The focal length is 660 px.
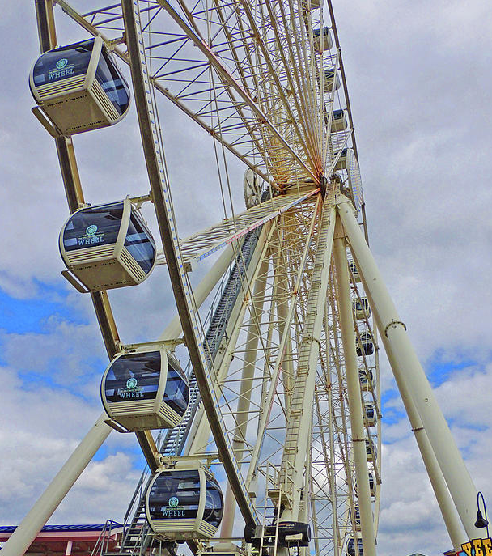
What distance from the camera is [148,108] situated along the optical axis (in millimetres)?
8874

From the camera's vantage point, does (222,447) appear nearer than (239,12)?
Yes

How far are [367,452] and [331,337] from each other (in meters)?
7.13

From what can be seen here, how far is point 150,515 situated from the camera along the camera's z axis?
11.5m

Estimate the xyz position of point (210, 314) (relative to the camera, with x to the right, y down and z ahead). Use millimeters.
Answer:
(-956, 993, 18005)

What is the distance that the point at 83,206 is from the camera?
1024 cm

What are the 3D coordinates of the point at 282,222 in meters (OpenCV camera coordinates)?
(1.13, -1.74, 20.65)

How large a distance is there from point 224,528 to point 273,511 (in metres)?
6.18

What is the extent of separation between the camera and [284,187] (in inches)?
824

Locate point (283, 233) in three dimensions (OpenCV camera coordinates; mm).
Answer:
(1165, -1373, 20425)

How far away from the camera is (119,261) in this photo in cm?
940

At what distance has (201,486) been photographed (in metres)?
11.3

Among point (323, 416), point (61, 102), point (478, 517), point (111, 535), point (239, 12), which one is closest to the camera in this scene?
point (61, 102)

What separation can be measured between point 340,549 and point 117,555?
14728 millimetres

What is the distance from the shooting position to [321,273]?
16.7m

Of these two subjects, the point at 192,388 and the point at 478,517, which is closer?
the point at 478,517

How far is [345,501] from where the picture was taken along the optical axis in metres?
26.2

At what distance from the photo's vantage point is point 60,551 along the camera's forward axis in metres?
19.6

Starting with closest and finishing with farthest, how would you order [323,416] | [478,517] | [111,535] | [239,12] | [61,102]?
[61,102] → [478,517] → [239,12] → [111,535] → [323,416]

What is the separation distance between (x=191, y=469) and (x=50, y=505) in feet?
8.86

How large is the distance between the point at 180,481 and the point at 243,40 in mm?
9818

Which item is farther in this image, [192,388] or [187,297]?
[192,388]

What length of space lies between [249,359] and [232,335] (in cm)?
304
